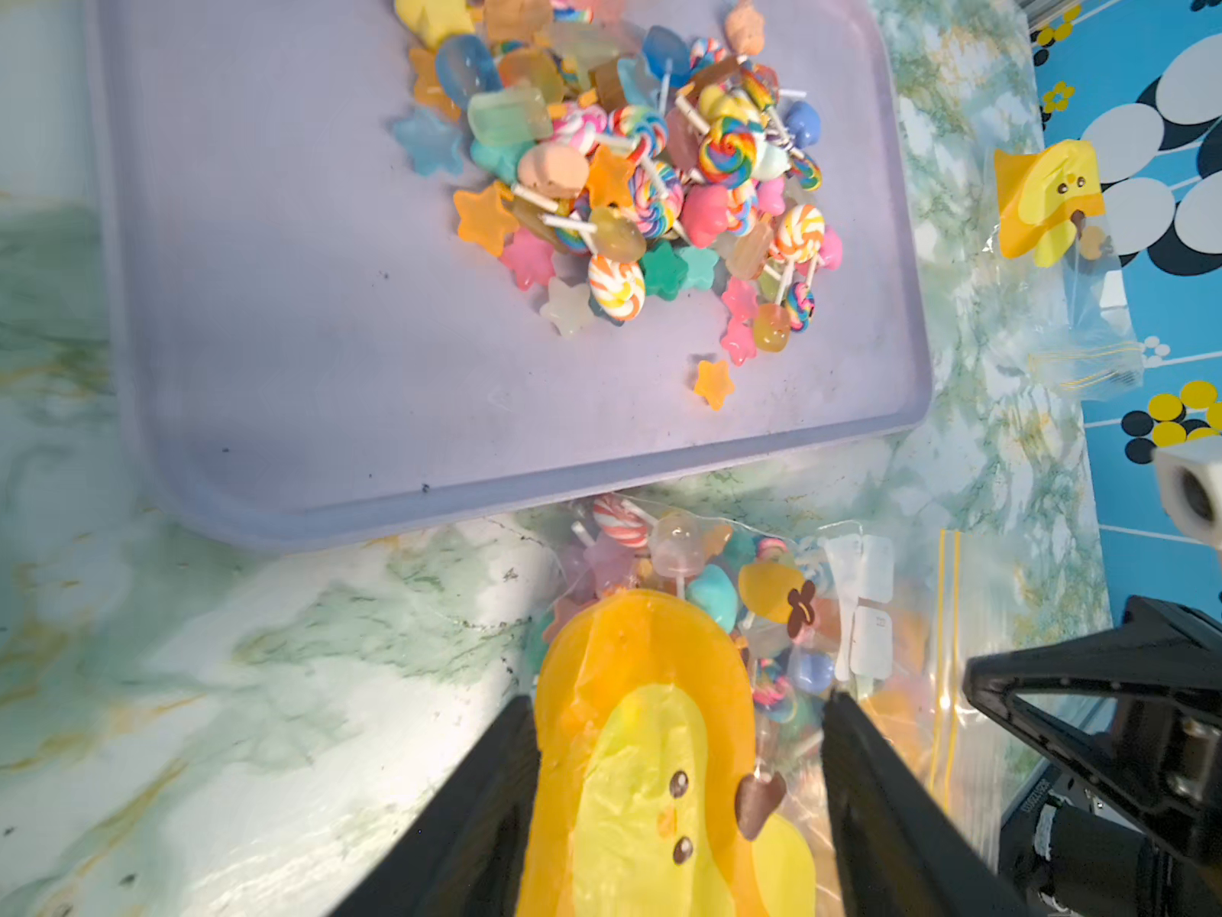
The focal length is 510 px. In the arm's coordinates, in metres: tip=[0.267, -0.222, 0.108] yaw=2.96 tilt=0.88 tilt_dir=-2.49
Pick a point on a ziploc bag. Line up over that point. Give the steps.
Ziploc bag: pixel (628, 793)
Spot straight below the gripper: (671, 721)
Error right in the image ≈ 0.041 m (measured parallel to the ground, though from here the point appears left of the landing spot)
Error up in the image ≈ -0.050 m
Image right, in the arm's axes = (cos(yaw), sin(yaw)) = (cos(2.96), sin(2.96)) = (-0.984, 0.181)
Image up, in the arm's axes = (-sin(yaw), cos(yaw)) = (-0.181, -0.984)
Move = error right × image right + error up × image up = 0.041 × (-0.984, 0.181) + (-0.050) × (-0.181, -0.984) = (-0.031, 0.057) m
Target = tip + move = (0.267, -0.222) + (-0.031, 0.057) = (0.236, -0.165) m
Length of the move = √((-0.031)² + 0.057²) = 0.065 m
Lined up to begin with (within 0.02 m)? 0.065 ≥ 0.02, so no
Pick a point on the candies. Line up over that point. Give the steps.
Candies: pixel (651, 183)
Spot straight below the gripper: (671, 721)
Error right in the image ≈ 0.050 m (measured parallel to the ground, though from here the point appears left of the landing spot)
Error up in the image ≈ 0.158 m
Image right, in the arm's axes = (cos(yaw), sin(yaw)) = (cos(2.96), sin(2.96)) = (-0.984, 0.181)
Image up, in the arm's axes = (-sin(yaw), cos(yaw)) = (-0.181, -0.984)
Move = error right × image right + error up × image up = 0.050 × (-0.984, 0.181) + 0.158 × (-0.181, -0.984) = (-0.078, -0.146) m
Target = tip + move = (0.267, -0.222) + (-0.078, -0.146) = (0.189, -0.368) m
Length of the move = √((-0.078)² + (-0.146)²) = 0.166 m
Lined up to begin with (within 0.02 m)? 0.166 ≥ 0.02, so no
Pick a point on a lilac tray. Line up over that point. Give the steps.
Lilac tray: pixel (293, 318)
Spot straight below the gripper: (671, 721)
Error right in the image ≈ -0.059 m
Error up in the image ≈ 0.089 m
Image right, in the arm's axes = (cos(yaw), sin(yaw)) = (cos(2.96), sin(2.96)) = (-0.984, 0.181)
Image up, in the arm's axes = (-sin(yaw), cos(yaw)) = (-0.181, -0.984)
Move = error right × image right + error up × image up = -0.059 × (-0.984, 0.181) + 0.089 × (-0.181, -0.984) = (0.042, -0.098) m
Target = tip + move = (0.267, -0.222) + (0.042, -0.098) = (0.309, -0.320) m
Length of the move = √(0.042² + (-0.098)²) = 0.107 m
Lined up to begin with (within 0.02 m)? 0.107 ≥ 0.02, so no
